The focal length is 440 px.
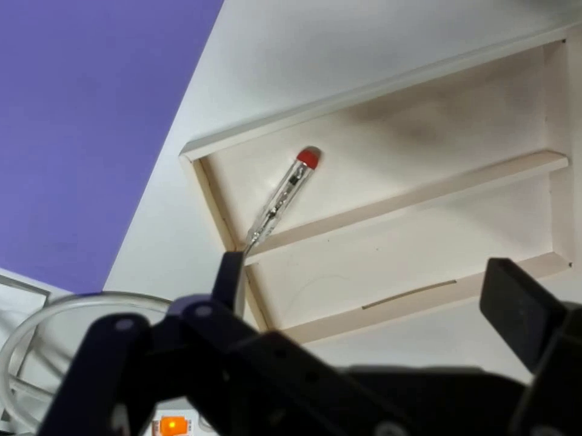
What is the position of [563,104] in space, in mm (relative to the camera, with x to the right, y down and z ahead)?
(181, -75, 299)

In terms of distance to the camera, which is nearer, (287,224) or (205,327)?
(205,327)

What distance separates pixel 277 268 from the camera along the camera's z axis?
35.0cm

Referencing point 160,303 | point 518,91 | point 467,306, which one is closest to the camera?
point 518,91

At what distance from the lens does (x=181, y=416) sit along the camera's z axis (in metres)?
0.399

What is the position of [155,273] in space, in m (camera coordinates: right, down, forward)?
(-0.106, 0.044, 0.346)

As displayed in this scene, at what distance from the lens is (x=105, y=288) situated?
1.141ft

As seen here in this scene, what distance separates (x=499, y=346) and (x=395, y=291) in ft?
0.413

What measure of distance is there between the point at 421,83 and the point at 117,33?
0.651 feet

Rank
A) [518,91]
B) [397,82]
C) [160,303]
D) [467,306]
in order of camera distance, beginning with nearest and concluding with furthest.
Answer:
[397,82]
[518,91]
[160,303]
[467,306]

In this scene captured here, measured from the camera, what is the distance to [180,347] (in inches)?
4.36

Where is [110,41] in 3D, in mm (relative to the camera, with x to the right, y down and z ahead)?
(-112, -110, 275)

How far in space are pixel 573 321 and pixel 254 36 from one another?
239 millimetres

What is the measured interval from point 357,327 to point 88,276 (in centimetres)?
21.6

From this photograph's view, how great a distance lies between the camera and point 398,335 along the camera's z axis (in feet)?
1.292

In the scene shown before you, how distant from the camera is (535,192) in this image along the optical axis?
341mm

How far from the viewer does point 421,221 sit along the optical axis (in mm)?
343

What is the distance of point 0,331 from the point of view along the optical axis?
34.8 centimetres

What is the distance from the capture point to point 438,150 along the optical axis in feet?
1.060

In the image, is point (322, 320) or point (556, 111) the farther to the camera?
point (322, 320)

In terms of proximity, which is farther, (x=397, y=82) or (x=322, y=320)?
(x=322, y=320)

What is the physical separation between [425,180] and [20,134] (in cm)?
28.3

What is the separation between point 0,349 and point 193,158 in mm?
232
